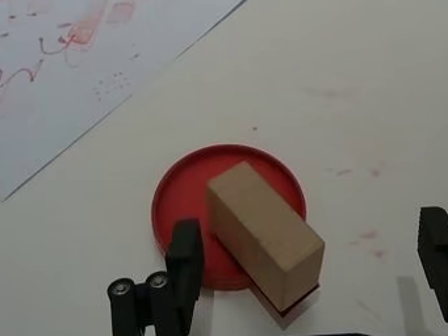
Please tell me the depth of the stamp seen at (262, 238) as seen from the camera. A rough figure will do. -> 18 cm
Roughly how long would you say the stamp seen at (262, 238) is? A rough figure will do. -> 6 cm
